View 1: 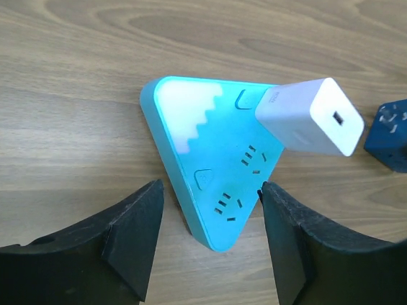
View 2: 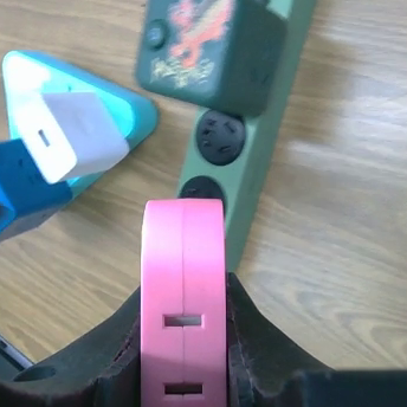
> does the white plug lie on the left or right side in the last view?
left
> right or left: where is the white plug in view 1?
right
